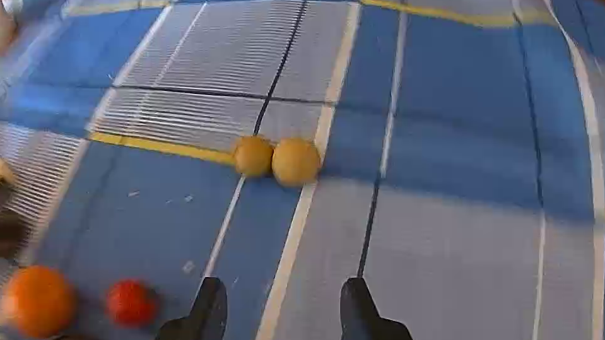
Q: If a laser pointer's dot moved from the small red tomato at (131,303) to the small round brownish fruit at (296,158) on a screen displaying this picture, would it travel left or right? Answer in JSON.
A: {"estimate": "right"}
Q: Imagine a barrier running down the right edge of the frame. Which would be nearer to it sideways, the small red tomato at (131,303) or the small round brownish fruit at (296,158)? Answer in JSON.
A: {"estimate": "the small round brownish fruit"}
